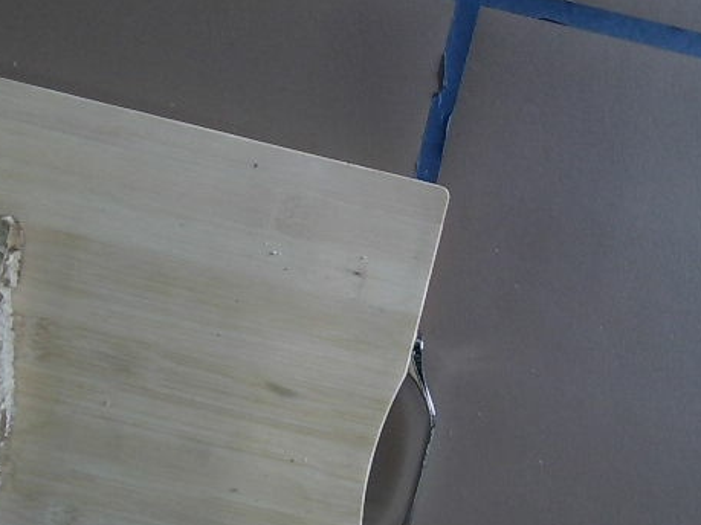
How far does the camera sit from the spot at pixel column 339, row 2? Measure in m. Just the number. 0.308
So how far away from us is the metal handle at column 431, row 418 in this picture? Measure in m. Just the number. 0.310
Please report the distance between the lens and the spot at pixel column 3, row 382. Measure in m. Just the number. 0.295
I want to know how far the spot at pixel column 500, row 248 is from the spot at pixel column 339, row 2. Measure in m. Just the number. 0.127
What is the distance between the camera and the spot at pixel column 362, row 475? Measure in m. Just the number. 0.300
